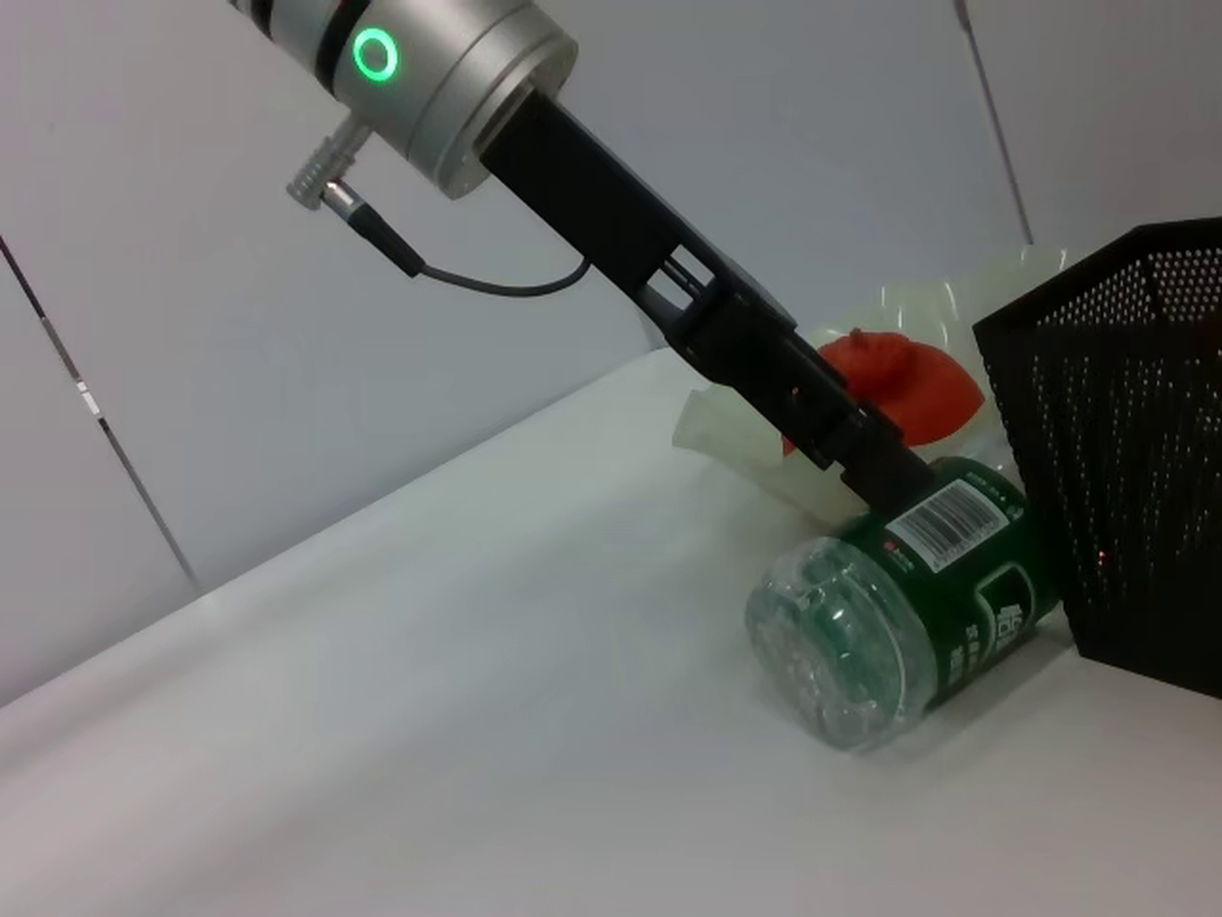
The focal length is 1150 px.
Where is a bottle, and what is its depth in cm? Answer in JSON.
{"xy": [900, 610], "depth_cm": 32.4}
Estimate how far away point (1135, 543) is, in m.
0.300
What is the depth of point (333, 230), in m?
0.841
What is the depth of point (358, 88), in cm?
31.6
